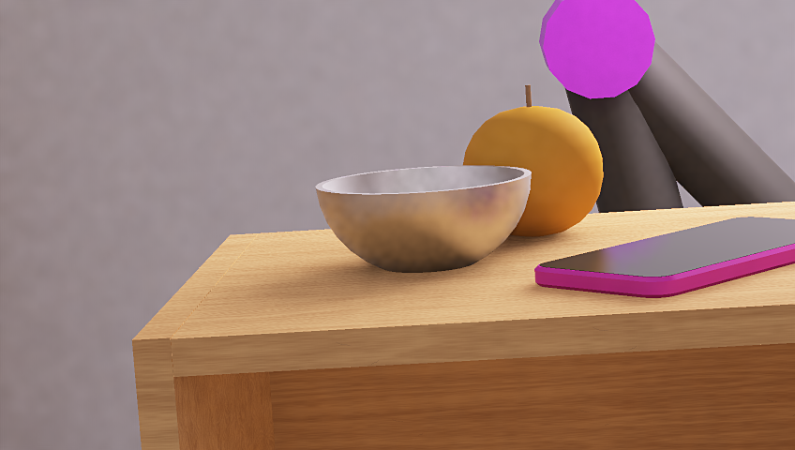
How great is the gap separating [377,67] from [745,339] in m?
3.133

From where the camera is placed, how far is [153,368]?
28.23 inches

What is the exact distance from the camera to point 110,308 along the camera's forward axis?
4240 mm

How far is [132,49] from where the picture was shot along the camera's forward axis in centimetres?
410.0

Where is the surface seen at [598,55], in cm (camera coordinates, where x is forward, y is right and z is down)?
(137.3, 14.3, -12.1)

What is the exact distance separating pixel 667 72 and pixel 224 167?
2.693 m

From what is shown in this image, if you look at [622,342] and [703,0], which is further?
[703,0]

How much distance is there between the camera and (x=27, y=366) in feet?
14.381

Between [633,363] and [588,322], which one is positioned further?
[633,363]

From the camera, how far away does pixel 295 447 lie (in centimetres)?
99.0

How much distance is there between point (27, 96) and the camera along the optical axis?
4261 mm

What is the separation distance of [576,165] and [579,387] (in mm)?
150

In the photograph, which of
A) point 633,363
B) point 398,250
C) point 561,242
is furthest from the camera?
point 633,363

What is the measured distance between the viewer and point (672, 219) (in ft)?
3.047

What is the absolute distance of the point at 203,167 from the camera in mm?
4057

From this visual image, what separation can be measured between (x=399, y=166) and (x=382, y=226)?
3.022 m

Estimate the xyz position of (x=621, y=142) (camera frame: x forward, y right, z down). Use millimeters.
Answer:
(1395, 162, -60)
